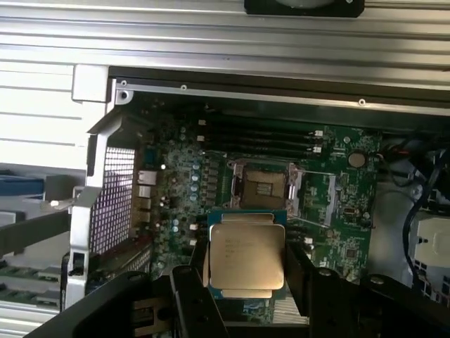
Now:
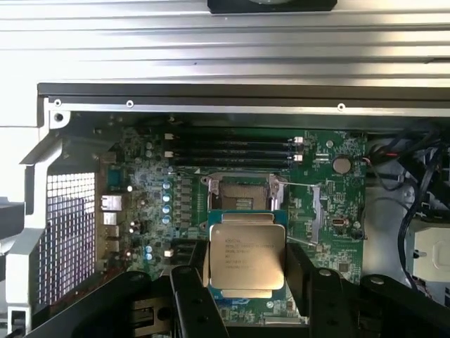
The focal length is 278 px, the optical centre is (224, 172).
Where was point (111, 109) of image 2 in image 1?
[167, 91]
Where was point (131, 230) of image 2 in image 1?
[161, 204]
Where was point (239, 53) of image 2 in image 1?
[269, 51]
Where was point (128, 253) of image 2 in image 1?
[157, 224]
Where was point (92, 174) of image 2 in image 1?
[133, 150]
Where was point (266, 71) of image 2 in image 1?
[293, 69]
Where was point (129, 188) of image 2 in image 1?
[163, 166]
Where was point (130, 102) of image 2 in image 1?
[184, 86]
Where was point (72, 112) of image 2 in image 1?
[134, 91]
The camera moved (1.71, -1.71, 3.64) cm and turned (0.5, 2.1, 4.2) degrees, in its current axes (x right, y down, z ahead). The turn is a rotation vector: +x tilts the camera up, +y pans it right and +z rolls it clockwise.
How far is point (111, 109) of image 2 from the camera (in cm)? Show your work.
Same point in image 1: (167, 91)
Lens distortion: small
Without the rotation = (167, 91) rotated by (-0.5, -2.1, -4.2) degrees = (151, 98)
Parallax in x = 151 - 111 = 40 px
Pixels from centre = 151 - 224 = -73 px
Depth = (focal length · move right - pixels from centre · move ahead) / parallax = (278 · 1.71 - (-73) · 3.64) / 40 = (475.38 - (-265.72)) / 40 = 741.1 / 40 = 18.5 cm
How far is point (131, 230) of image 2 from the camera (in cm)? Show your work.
Same point in image 1: (161, 204)
Lens distortion: small
Without the rotation = (161, 204) rotated by (-0.5, -2.1, -4.2) degrees = (153, 212)
Parallax in x = 153 - 131 = 22 px
Pixels from centre = 153 - 224 = -71 px
Depth = (focal length · move right - pixels from centre · move ahead) / parallax = (278 · 1.71 - (-71) · 3.64) / 22 = (475.38 - (-258.44)) / 22 = 733.82 / 22 = 33.4 cm
